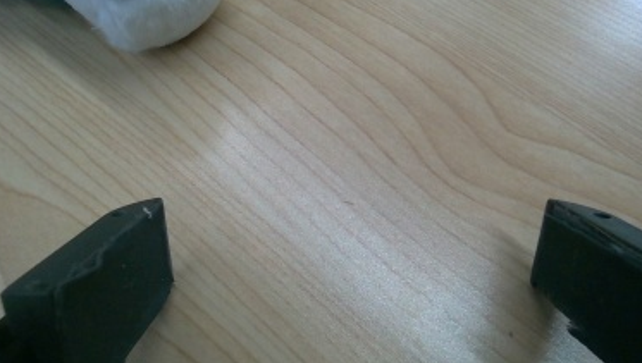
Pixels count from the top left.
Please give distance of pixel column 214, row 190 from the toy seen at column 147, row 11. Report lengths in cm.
About 5.4 cm
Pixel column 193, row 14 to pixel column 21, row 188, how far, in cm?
About 7.3 cm
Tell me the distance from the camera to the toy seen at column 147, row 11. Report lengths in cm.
About 10.7 cm
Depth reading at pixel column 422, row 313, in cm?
About 9.3 cm
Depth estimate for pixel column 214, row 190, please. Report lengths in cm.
About 10.9 cm
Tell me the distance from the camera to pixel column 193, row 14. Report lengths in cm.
About 11.8 cm
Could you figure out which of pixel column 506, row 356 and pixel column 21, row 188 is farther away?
Pixel column 21, row 188
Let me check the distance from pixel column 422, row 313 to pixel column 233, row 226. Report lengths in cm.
About 5.5 cm
